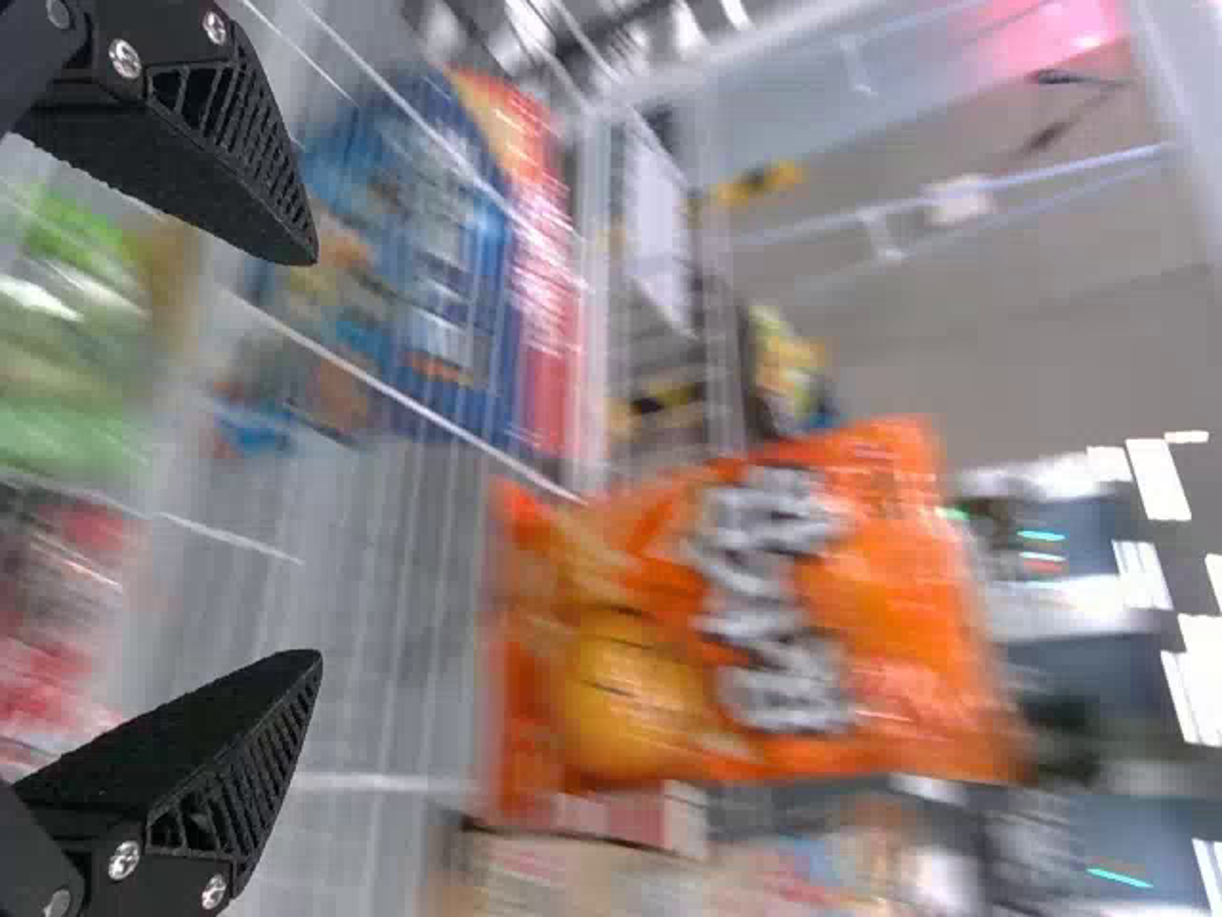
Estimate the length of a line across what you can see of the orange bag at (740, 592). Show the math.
Physical size ≈ 14.3 cm
Opposite edges: (730, 461), (755, 778)
Size in the image = √((755 - 730)² + (778 - 461)²) = 318 px
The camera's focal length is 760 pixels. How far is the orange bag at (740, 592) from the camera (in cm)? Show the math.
Distance from the camera = focal length · physical size / size in the image = 760 · 14.3 / 318 = 34.2 cm
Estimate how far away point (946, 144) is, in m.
1.866
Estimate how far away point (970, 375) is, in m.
1.786
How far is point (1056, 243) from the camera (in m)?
1.589
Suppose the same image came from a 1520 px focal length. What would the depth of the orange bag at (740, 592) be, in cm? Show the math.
Distance from the camera = focal length · physical size / size in the image = 1520 · 14.3 / 318 = 68.4 cm
